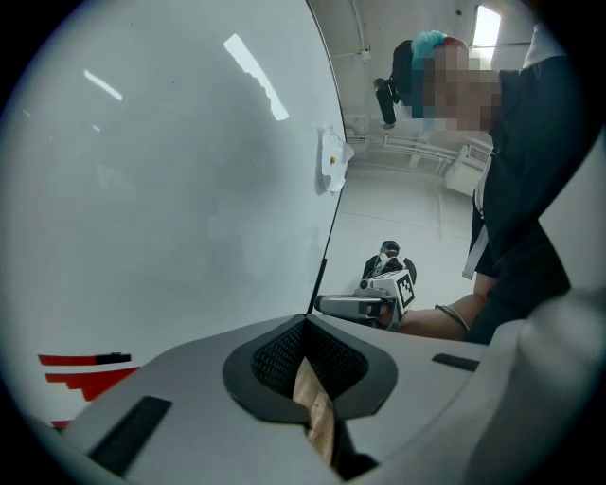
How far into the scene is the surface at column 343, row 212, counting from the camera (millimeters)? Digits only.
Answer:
2235
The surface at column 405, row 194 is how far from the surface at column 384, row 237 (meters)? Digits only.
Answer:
0.837
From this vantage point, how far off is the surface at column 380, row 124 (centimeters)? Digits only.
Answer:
130.4
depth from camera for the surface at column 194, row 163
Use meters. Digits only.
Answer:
0.112
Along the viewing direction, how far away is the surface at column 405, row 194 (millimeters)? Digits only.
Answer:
1983
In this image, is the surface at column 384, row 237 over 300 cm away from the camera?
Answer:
No
